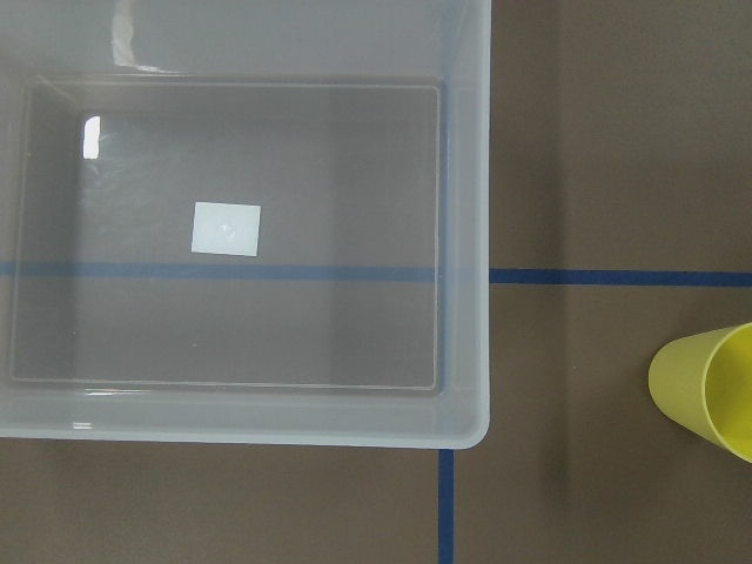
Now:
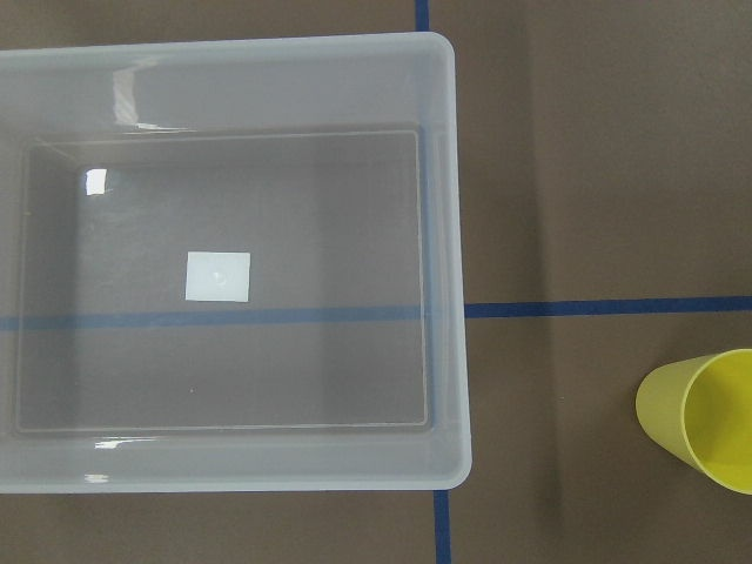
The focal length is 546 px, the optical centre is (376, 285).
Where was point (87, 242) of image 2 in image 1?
[90, 187]
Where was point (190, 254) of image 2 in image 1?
[198, 204]
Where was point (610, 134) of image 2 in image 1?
[636, 100]
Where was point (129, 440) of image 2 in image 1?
[127, 392]
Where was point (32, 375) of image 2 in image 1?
[28, 323]
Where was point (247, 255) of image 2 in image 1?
[257, 208]
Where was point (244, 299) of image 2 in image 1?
[253, 253]
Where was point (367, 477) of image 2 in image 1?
[380, 434]
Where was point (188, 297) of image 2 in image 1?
[194, 249]
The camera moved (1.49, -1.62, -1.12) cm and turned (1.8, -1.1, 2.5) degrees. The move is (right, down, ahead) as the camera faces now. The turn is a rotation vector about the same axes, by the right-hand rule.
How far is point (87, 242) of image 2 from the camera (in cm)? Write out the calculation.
Same point in image 1: (90, 187)
Lens distortion: small
Corrected for the turn = (90, 187) rotated by (-1.8, 1.1, -2.5) degrees = (101, 218)
Disparity in y = 218 - 242 = -24 px
Pixels from centre = 218 - 285 = -67 px
Depth = (focal length × move down - pixels from centre × move ahead) / disparity = (546 × (-1.62) - (-67) × (-1.12)) / (-24) = (-884.52 - 75.04) / (-24) = -959.56 / (-24) = 40.0 cm
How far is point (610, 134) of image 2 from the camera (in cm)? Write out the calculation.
Same point in image 1: (636, 100)
Lens distortion: small
Corrected for the turn = (636, 100) rotated by (-1.8, 1.1, -2.5) degrees = (638, 106)
Disparity in x = 638 - 610 = 28 px
Pixels from centre = 638 - 376 = 262 px
Depth = (focal length × move right - pixels from centre × move ahead) / disparity = (546 × 1.49 - 262 × (-1.12)) / 28 = (813.54 - (-293.44)) / 28 = 1106.98 / 28 = 39.5 cm
